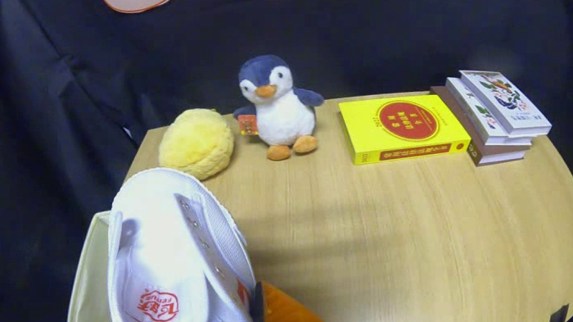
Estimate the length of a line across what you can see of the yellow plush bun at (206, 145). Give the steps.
Physical size ≈ 13.8 cm
Opposite edges: (166, 131), (231, 154)
Size in the image = √((231 − 166)² + (154 − 131)²) = 69 px
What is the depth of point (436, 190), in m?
0.392
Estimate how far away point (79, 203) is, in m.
0.914
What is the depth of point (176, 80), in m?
0.781
